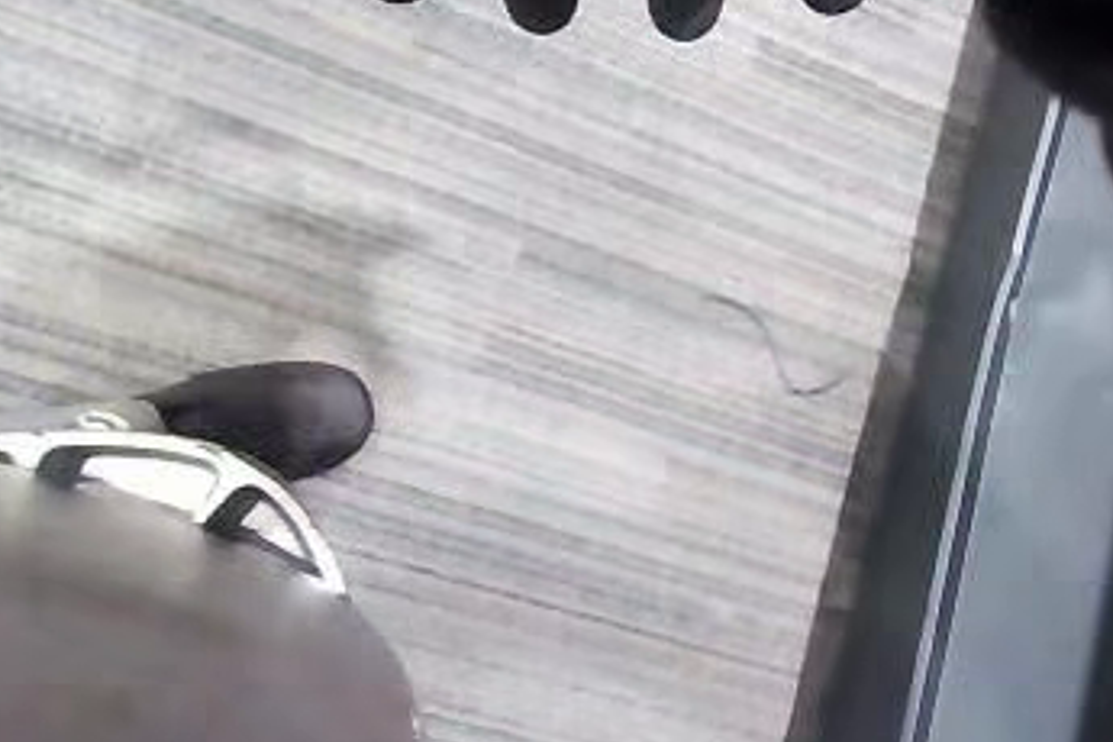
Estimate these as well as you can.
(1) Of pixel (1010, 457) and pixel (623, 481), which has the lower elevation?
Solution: Pixel (623, 481) is lower.
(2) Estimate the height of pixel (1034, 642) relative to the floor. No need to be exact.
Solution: It's 13 centimeters up.
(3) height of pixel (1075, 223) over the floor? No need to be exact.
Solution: Its height is 12 centimeters.
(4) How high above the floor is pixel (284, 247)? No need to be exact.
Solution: Its height is 0 centimeters.
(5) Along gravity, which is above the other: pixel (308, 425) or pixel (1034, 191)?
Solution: It's pixel (1034, 191).
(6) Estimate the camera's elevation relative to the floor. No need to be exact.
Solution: The camera is at 60 centimeters.
